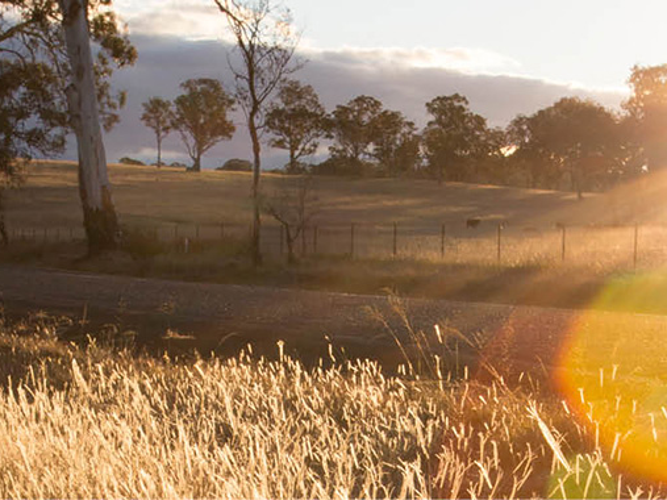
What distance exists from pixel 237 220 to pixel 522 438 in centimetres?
5150

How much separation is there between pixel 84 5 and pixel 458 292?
530 inches

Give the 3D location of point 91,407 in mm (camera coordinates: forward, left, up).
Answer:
(6088, 1571, -1020)

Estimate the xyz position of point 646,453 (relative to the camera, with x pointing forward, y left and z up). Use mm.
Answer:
(5221, -1738, -1129)

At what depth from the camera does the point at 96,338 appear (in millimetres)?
10537

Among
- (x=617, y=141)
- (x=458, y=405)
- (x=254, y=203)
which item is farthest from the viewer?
(x=617, y=141)

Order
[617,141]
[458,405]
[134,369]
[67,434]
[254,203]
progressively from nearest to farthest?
[67,434], [458,405], [134,369], [254,203], [617,141]

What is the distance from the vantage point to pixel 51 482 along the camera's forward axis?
12.7 ft

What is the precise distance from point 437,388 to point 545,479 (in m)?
2.04

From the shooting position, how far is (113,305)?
13.8 meters

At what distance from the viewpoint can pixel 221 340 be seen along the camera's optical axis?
10.1 meters

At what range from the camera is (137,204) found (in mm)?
63891

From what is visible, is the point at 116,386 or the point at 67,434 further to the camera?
the point at 116,386

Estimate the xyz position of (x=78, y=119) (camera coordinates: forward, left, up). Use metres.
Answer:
(24.96, 6.79, 3.48)

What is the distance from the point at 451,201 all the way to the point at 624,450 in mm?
68959

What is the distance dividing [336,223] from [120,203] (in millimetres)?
17342

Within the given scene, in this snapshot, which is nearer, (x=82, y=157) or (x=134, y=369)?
(x=134, y=369)

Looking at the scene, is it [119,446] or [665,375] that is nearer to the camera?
[119,446]

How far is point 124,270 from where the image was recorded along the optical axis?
22.1 metres

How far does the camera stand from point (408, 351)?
31.5ft

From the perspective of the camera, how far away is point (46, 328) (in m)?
10.2

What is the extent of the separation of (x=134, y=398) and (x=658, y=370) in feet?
17.3

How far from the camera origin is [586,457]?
5196 millimetres
